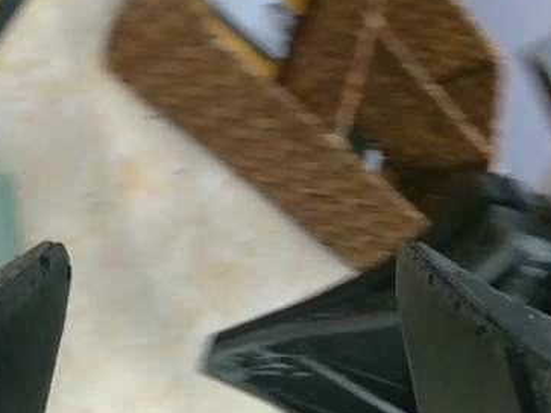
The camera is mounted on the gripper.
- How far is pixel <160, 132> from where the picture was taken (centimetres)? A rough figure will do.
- That's 36 cm.
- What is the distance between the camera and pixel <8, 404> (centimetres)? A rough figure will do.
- Roughly 11 cm from the viewpoint.
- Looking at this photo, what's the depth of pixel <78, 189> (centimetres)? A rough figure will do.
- Maybe 32 cm.
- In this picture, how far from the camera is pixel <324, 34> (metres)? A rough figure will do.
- 0.42 m or so.
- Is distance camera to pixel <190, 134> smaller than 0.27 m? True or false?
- false
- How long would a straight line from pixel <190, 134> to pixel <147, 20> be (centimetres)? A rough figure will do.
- They're about 8 cm apart.
